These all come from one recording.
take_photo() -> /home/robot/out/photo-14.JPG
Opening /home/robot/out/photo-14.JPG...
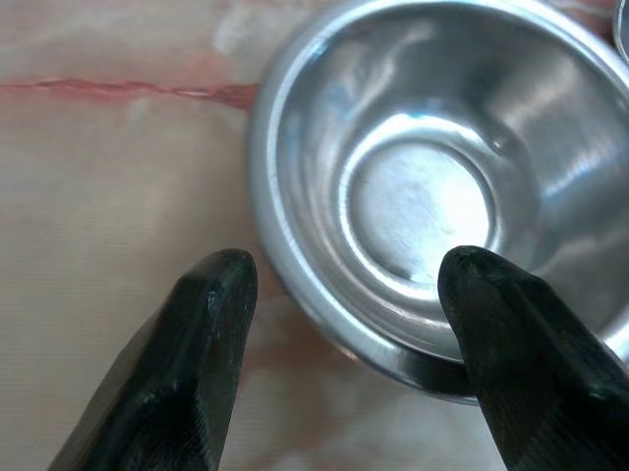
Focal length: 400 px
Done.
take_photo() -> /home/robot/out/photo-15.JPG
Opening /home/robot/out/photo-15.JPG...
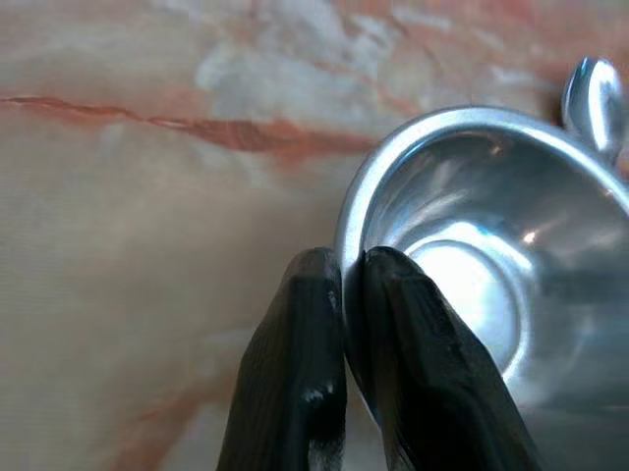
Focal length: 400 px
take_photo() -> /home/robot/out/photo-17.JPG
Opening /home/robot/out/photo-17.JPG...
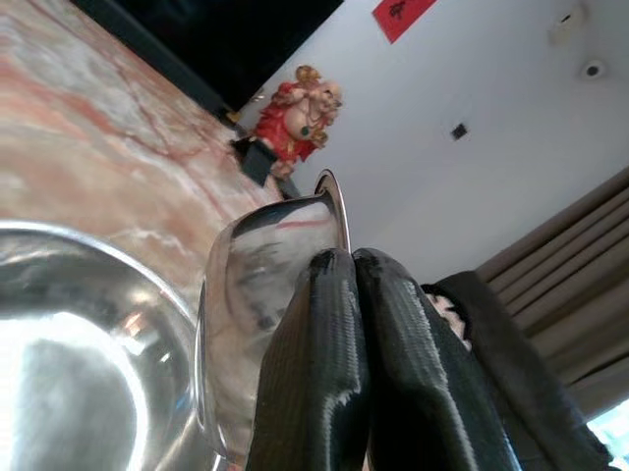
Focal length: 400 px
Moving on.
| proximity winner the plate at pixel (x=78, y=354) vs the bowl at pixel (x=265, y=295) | the bowl |
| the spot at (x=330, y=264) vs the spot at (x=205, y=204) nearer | the spot at (x=330, y=264) |
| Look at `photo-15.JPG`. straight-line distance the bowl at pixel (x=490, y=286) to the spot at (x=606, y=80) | 13.6cm |
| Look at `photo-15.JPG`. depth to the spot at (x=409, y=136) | 11.1cm |
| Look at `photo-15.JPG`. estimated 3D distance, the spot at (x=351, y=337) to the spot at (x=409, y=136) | 5.9cm |
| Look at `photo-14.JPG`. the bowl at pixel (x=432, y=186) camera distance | 14.6cm |
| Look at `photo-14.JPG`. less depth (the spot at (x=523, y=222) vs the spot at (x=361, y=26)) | the spot at (x=361, y=26) |
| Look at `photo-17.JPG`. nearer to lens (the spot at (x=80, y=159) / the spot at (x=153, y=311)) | the spot at (x=153, y=311) |
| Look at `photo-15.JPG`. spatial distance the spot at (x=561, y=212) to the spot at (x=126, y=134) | 16.7cm |
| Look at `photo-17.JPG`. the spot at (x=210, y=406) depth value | 12.7cm |
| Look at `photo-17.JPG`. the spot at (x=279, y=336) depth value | 6.7cm |
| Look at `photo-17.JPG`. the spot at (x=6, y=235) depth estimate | 18.0cm |
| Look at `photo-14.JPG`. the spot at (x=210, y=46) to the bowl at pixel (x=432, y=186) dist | 10.9cm |
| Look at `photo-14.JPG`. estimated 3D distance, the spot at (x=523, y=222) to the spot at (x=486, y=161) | 2.6cm |
